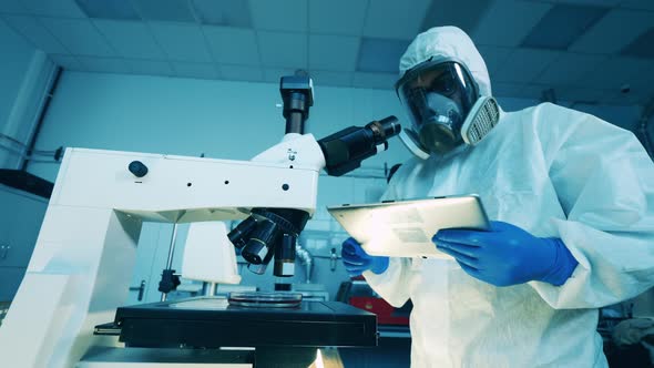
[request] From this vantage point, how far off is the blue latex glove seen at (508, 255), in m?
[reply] 0.506 m
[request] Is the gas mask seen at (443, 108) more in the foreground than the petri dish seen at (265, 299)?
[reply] No
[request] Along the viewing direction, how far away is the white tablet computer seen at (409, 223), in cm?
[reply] 49.7 cm
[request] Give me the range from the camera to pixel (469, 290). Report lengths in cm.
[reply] 61.4 cm
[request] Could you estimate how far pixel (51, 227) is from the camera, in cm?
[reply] 48.5 cm
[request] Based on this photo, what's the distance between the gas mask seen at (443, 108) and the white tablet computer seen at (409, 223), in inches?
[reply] 13.7 in
